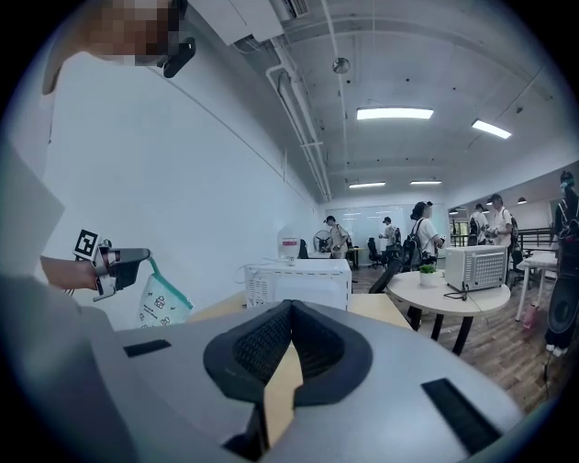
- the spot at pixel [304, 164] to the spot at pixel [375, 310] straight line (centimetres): 381
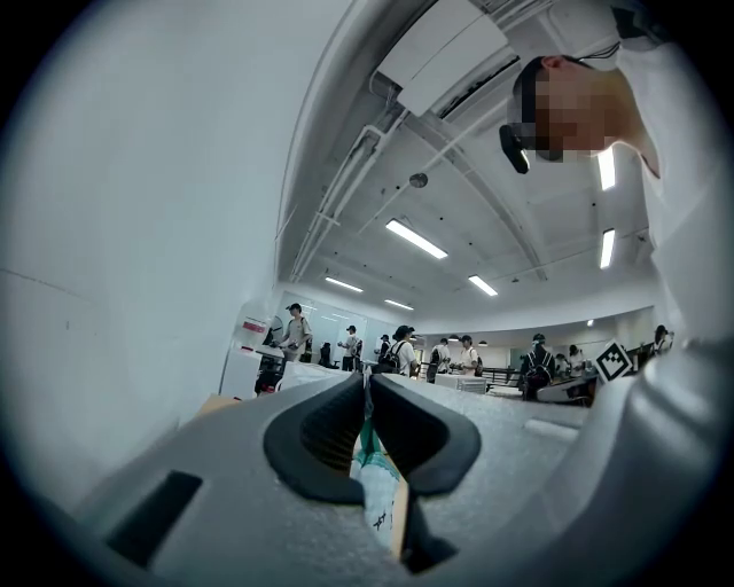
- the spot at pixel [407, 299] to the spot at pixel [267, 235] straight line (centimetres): 524
